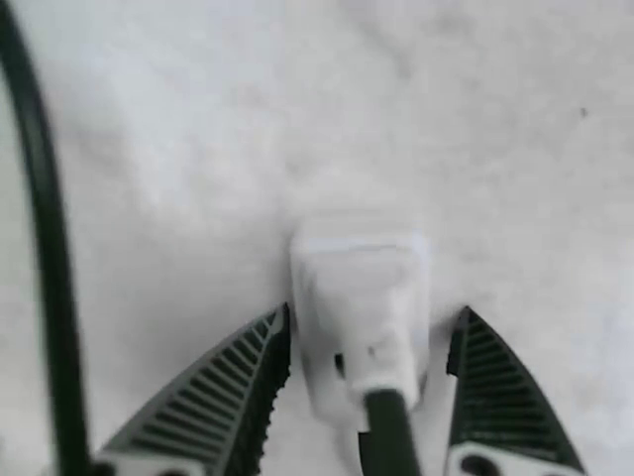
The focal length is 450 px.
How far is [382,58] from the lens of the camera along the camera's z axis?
0.107m

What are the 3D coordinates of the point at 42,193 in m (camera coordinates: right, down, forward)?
(-0.072, -0.012, 0.118)

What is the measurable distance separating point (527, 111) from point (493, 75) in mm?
12

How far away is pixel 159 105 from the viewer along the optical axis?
11.2 cm

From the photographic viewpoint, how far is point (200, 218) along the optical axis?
121 millimetres

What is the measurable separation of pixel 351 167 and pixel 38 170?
0.081 metres

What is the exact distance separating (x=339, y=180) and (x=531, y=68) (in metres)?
0.052

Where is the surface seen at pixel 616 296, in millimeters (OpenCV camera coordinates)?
(82, 16, 124)

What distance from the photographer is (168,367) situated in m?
0.136

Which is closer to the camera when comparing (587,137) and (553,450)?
(553,450)

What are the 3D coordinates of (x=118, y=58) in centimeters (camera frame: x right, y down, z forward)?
(-4.8, -4.4, 10.8)

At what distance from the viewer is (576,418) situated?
13.6cm

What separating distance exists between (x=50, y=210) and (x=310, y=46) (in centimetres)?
8.0

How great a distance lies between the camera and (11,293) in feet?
0.414

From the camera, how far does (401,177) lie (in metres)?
0.116

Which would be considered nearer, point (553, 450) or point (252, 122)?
point (553, 450)

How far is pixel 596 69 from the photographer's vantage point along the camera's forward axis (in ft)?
0.346

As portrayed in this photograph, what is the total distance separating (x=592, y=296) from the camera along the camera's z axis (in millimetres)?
124

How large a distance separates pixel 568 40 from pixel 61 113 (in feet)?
0.403

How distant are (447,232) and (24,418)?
14.1 centimetres
